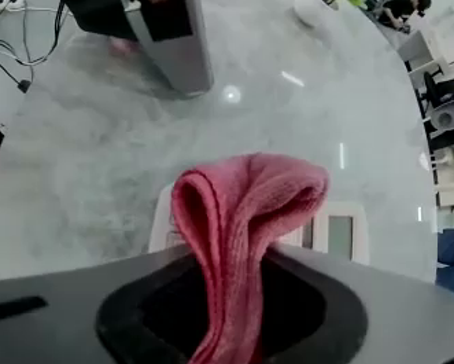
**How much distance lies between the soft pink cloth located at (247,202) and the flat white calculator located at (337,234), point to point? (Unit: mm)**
92 mm

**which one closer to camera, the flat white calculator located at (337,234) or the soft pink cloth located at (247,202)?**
the soft pink cloth

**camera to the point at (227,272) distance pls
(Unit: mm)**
87 mm

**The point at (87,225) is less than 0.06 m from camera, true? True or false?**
false

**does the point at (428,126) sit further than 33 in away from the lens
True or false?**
true

